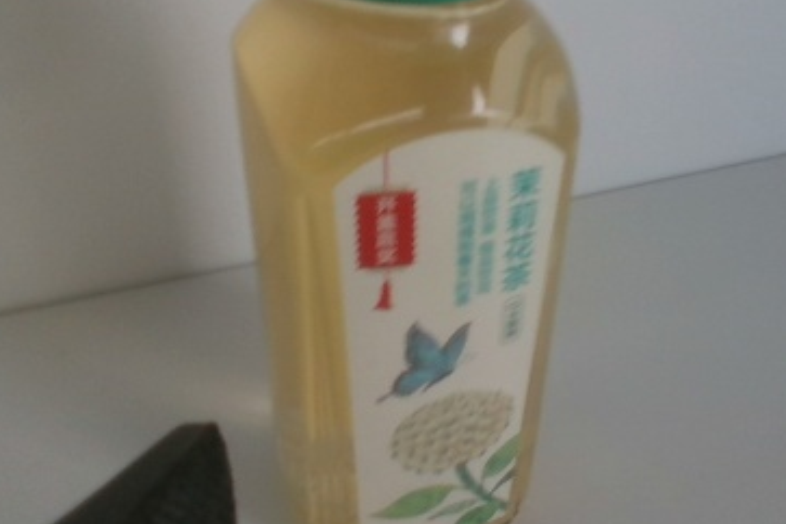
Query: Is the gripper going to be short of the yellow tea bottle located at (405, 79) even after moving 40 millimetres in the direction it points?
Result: yep
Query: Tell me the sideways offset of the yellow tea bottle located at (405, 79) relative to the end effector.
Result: I'd say 2.1 centimetres left.
